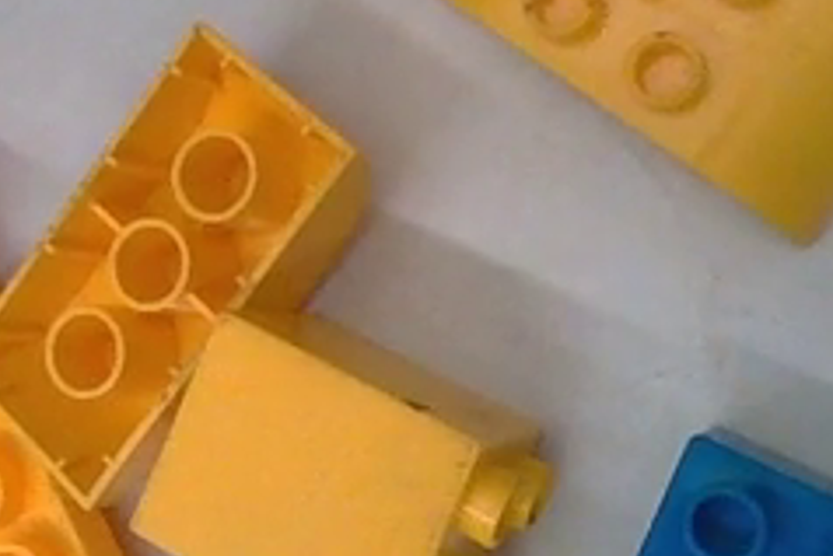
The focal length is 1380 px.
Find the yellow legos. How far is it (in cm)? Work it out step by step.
Location: (173, 250)
Edges: (42, 447), (297, 100)
Apparent size = √((297 - 42)² + (447 - 100)²) = 431 px
True size ≈ 6.2 cm
Depth = focal length × true size / apparent size = 1380 × 6.2 / 431 = 19.9 cm
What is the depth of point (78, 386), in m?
0.198
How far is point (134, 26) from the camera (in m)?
0.228
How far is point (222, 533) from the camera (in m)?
0.174
